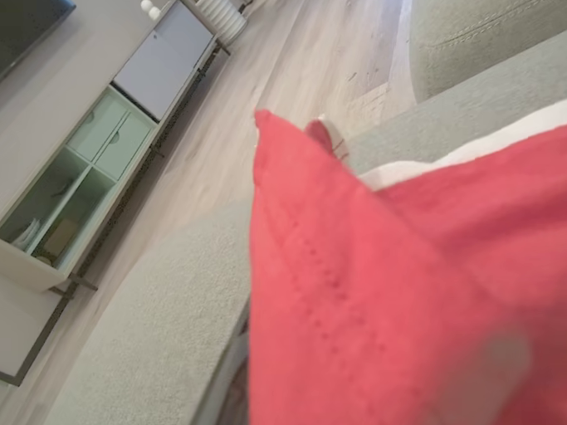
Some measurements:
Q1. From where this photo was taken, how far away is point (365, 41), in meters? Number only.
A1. 1.420

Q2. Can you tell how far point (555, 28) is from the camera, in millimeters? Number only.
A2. 344

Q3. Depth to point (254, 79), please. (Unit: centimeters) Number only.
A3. 212.6

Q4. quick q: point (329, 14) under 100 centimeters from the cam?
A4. No

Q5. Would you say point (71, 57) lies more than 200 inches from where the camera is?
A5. No

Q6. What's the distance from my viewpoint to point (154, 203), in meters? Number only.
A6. 2.036

